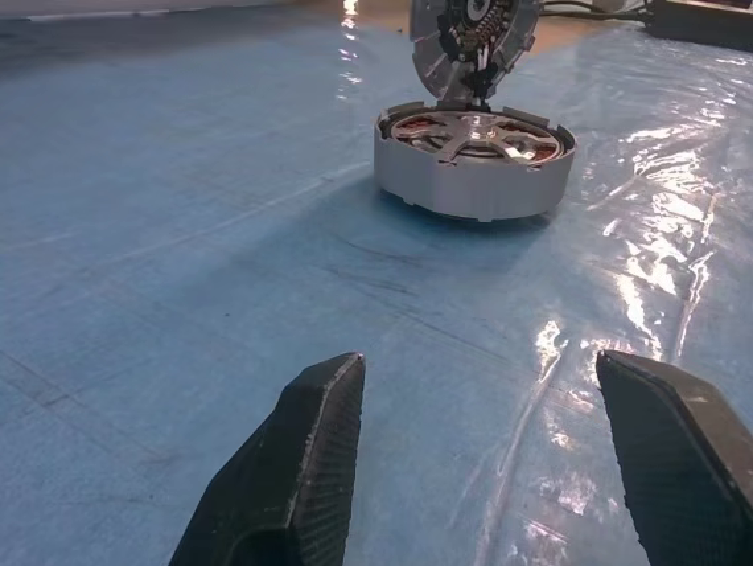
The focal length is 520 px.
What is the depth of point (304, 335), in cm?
16.3
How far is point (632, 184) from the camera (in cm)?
28.9
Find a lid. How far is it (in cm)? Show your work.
Position in the image: (468, 40)
Opposite edges: (414, 52), (521, 52)
Span in the image = 521 − 414 = 107 px
Actual span ≈ 5.1 cm
Distance from the camera = focal length × actual span ÷ span in the image = 520 × 5.1 ÷ 107 = 24.8 cm
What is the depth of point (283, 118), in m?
0.33
